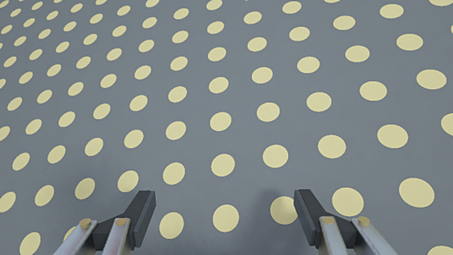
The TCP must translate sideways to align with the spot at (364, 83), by 9.9 cm right.
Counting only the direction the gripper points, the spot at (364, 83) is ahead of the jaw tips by 7.1 cm.
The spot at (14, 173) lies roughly 20.6 cm from the fingertips.
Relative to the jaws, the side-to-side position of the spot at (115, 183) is 8.2 cm left.
